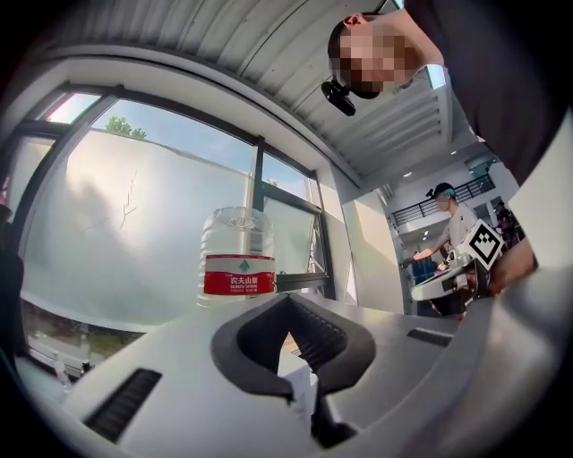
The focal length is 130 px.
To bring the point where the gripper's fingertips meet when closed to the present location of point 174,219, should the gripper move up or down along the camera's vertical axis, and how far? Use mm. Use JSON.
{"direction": "up", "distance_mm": 104}

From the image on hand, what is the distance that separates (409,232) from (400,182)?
8.716 ft

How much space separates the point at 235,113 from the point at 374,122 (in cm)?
175.0

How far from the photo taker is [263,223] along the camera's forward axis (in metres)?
0.394

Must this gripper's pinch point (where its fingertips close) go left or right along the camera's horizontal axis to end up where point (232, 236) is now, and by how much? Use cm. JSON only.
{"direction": "left", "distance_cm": 14.6}

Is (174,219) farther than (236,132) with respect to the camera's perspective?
No

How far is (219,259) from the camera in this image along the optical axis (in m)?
0.308

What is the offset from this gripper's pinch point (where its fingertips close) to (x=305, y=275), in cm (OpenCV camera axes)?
(16.5, 36.6, 104.0)

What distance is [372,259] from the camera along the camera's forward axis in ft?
3.615

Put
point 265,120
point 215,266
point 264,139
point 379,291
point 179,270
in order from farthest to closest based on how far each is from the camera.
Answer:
point 264,139
point 265,120
point 379,291
point 179,270
point 215,266

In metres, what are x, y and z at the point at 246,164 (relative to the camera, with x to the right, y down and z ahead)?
(-0.377, -0.610, 1.192)

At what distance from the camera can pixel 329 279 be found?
53.35 inches

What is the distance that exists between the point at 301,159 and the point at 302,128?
414mm

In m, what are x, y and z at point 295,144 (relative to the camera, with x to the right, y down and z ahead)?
(0.115, -0.993, 1.453)

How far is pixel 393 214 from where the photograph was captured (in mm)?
5970

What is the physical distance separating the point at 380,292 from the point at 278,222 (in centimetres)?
110.7

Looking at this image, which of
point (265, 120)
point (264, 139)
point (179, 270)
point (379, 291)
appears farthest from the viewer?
point (264, 139)

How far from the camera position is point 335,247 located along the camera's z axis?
143.0 centimetres

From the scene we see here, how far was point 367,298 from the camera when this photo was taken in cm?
104.9

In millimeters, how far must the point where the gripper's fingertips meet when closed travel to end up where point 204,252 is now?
318

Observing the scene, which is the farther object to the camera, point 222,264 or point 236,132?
point 236,132

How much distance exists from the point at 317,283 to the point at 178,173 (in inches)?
57.91

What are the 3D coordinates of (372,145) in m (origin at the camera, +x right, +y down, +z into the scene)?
(1.355, -1.294, 1.706)

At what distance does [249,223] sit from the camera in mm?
360

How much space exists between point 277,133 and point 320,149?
65.5 centimetres

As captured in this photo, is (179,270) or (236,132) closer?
(179,270)

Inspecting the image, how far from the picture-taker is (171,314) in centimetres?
52.5
